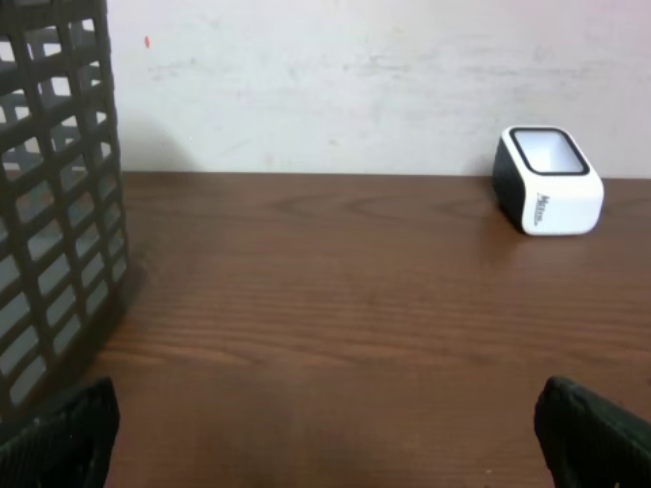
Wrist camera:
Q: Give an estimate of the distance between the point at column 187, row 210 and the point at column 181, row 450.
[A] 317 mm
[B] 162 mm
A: A
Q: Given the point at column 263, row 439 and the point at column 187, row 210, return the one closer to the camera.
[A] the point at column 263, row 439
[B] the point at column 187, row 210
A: A
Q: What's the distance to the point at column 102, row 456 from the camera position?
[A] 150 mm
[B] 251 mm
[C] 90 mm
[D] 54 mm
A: C
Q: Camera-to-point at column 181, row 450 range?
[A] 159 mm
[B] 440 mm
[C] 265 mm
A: C
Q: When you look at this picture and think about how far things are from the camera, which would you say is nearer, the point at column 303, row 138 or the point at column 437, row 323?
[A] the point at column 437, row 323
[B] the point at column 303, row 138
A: A
